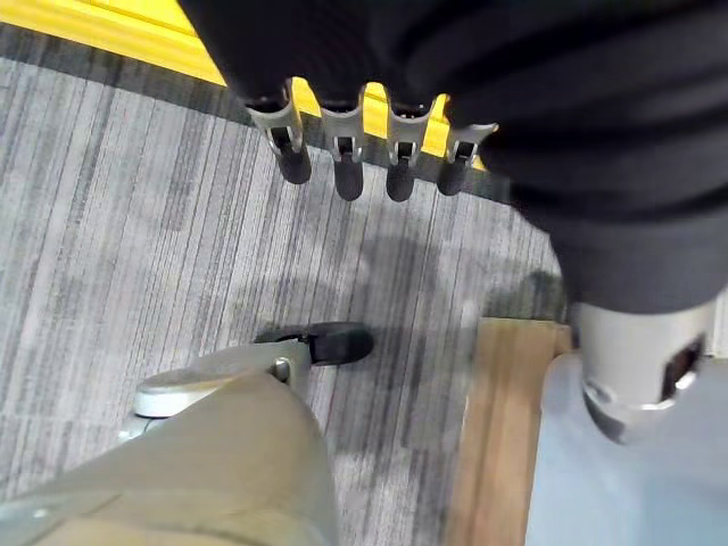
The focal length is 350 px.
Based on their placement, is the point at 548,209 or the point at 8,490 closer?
the point at 548,209

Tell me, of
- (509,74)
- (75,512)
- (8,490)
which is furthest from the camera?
(8,490)

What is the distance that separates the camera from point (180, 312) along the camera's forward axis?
557mm

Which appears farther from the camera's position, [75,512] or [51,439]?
[51,439]

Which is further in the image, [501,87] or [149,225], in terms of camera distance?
[149,225]

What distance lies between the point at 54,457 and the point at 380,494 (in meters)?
0.510

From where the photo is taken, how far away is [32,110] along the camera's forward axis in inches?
20.33

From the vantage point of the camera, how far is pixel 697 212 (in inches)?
2.16

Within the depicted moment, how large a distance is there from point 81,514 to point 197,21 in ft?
0.407

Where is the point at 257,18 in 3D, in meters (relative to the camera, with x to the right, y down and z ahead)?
(-0.020, -0.049, 0.063)

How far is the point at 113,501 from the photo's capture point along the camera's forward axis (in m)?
0.102

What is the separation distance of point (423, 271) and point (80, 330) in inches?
21.34

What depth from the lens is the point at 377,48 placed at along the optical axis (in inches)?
2.47

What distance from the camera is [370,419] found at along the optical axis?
0.600m

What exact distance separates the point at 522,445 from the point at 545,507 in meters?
0.092

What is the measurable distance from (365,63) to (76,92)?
68.8 cm

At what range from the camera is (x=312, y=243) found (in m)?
0.586

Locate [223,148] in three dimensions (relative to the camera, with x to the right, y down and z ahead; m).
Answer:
(-0.235, -0.233, 0.564)

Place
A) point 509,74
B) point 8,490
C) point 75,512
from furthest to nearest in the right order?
point 8,490, point 75,512, point 509,74

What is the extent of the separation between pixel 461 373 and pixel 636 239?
1.944ft

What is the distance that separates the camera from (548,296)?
0.650 metres

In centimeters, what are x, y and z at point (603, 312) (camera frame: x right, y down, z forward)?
(5.6, 0.4, 8.5)

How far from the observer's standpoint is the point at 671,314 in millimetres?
77
